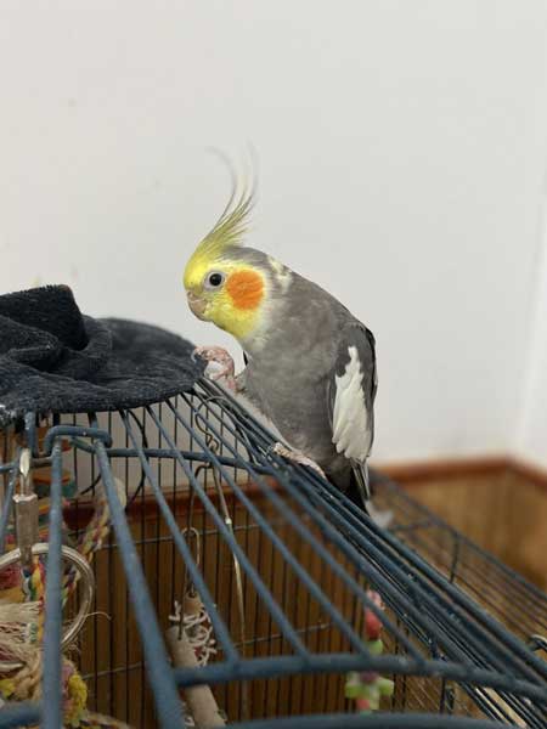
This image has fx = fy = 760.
Query: Any idea how wide the cockatiel @ x=288, y=350 is?
Options: 0.060 metres | 0.041 metres
Result: 0.060 metres
Query: What's the camera's distance to the cockatiel @ x=288, y=350?
Options: 0.889 metres | 0.330 metres | 1.459 metres | 0.541 metres
Result: 0.330 metres
